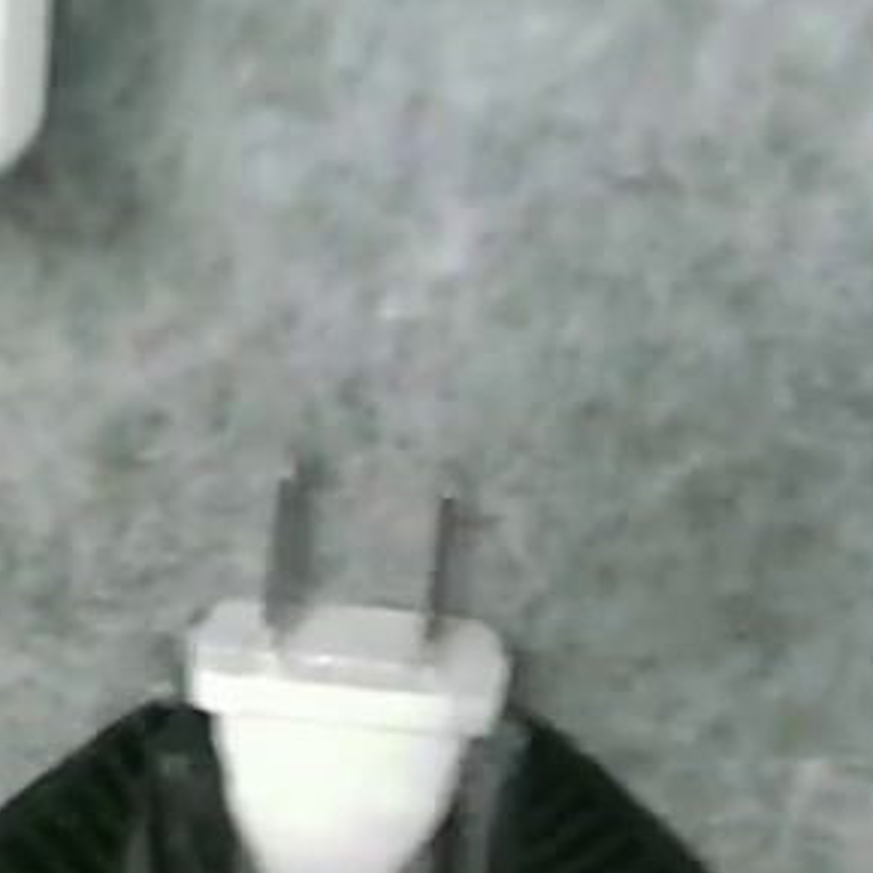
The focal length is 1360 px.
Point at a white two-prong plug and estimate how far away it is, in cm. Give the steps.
Pixel: (348, 708)
Opposite edges: (187, 688), (448, 801)
Apparent span = √((448 - 187)² + (801 - 688)²) = 284 px
Real span ≈ 2.3 cm
Distance from the camera = focal length · real span / apparent span = 1360 · 2.3 / 284 = 11.0 cm
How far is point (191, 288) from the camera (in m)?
0.102
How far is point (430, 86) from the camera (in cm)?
9.6
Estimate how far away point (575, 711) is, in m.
0.122
